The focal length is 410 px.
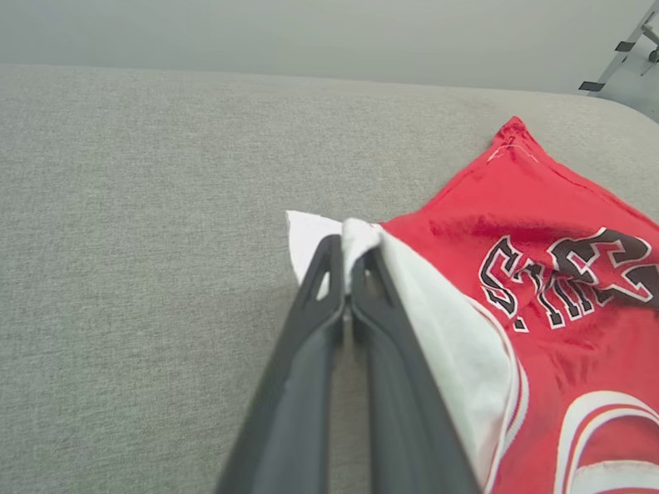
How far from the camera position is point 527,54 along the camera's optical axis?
0.74m

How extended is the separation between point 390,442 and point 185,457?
16.6 cm

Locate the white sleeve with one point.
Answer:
[319,230]

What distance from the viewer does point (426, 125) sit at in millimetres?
411

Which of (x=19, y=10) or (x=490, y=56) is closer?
(x=19, y=10)

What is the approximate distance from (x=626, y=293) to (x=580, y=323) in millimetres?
46

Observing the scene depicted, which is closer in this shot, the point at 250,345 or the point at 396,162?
the point at 250,345

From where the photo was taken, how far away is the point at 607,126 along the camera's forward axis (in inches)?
20.63

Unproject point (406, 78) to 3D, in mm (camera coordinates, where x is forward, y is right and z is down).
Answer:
(725, 142, -310)

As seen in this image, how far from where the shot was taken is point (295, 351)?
0.07 meters

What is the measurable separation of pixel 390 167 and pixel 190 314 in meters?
0.21

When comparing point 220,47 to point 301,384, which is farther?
point 220,47

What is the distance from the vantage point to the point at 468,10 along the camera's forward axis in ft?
2.11

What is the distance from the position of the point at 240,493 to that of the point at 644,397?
0.998 feet

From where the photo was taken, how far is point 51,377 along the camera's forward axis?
0.20 metres

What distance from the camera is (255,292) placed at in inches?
9.72

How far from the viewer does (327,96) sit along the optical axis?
0.42m

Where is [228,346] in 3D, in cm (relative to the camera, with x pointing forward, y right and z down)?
(22.5, -5.5, 5.4)
